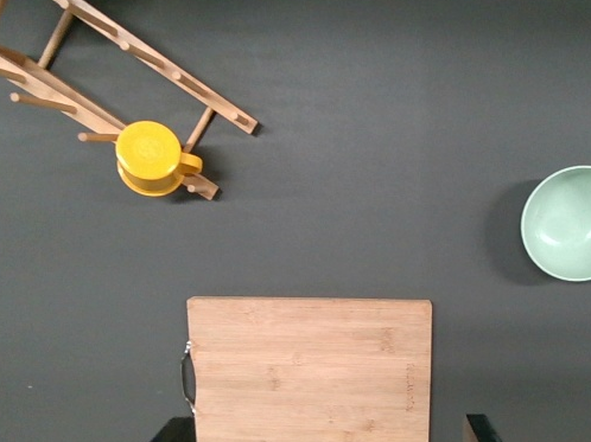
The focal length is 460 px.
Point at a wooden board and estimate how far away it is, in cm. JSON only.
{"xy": [307, 379], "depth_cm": 63.1}
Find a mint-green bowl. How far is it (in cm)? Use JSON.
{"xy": [579, 219], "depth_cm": 57.3}
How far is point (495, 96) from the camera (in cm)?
57.0
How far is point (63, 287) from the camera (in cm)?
64.9
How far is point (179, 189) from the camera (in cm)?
61.6
